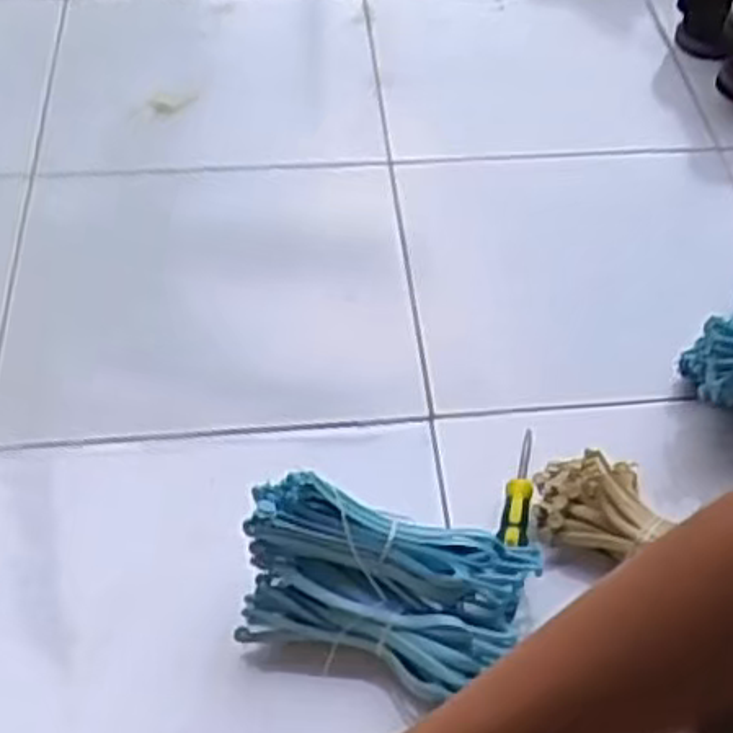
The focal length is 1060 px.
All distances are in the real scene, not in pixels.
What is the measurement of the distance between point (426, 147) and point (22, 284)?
57.4cm

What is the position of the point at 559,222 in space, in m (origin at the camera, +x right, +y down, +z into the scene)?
(0.246, -0.182, 1.356)

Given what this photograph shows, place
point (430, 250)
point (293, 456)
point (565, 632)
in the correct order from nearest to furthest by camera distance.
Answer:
point (565, 632)
point (293, 456)
point (430, 250)

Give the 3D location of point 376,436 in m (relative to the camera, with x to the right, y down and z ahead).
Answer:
(0.010, 0.066, 0.988)

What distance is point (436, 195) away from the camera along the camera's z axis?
1.240m

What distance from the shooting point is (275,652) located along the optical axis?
79.8 centimetres

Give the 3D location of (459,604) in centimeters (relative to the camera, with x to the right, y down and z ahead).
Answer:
(6.8, 17.5, 76.4)

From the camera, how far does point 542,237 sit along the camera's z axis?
137.2 centimetres

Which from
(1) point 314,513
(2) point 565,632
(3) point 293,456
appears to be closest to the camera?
(2) point 565,632

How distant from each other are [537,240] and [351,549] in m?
0.713

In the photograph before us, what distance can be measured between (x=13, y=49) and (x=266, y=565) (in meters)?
0.870

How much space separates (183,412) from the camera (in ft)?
5.607

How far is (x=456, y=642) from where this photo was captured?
2.440 feet

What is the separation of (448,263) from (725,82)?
1.294 feet

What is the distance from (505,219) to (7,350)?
2.383 ft

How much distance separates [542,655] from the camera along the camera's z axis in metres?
0.367

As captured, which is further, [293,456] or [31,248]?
[31,248]

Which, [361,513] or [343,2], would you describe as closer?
[361,513]

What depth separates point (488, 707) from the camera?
365 mm

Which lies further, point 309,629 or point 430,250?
point 430,250

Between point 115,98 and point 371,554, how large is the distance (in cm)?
82.9

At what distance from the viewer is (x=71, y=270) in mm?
1480

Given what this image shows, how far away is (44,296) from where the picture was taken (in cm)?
149.8
